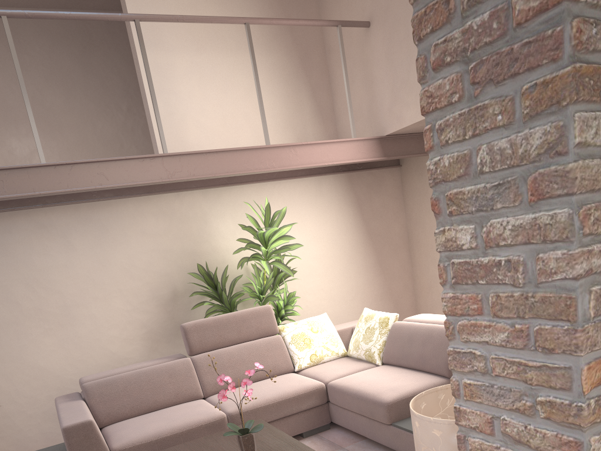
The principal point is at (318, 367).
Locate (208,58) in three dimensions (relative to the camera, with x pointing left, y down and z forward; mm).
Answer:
(1024, -2867, 4933)

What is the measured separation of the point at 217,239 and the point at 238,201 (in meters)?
0.43

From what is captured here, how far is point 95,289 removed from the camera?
4.66 m

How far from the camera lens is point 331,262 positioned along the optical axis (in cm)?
571

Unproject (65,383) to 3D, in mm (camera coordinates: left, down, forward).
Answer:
(2209, 140, 4644)

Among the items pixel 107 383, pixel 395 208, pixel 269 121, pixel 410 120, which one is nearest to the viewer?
pixel 107 383

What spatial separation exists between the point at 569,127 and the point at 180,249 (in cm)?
441

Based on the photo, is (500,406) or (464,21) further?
(500,406)

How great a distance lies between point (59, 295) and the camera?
4.53 metres

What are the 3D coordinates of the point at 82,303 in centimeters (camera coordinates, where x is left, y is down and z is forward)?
(205, -56, 462)

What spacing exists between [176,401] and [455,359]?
9.81ft

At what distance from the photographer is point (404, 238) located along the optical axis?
6116 mm

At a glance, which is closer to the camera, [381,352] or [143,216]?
[381,352]

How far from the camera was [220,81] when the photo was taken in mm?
5012

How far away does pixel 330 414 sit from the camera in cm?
405

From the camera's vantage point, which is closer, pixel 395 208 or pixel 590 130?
pixel 590 130

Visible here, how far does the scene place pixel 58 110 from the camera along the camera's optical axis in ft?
19.4

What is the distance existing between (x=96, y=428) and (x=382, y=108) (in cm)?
377

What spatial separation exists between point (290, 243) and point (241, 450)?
3147mm

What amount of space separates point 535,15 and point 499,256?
44 cm

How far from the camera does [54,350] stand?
4569 mm

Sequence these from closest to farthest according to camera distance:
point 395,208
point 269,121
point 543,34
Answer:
point 543,34, point 269,121, point 395,208

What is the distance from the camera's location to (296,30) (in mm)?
5292
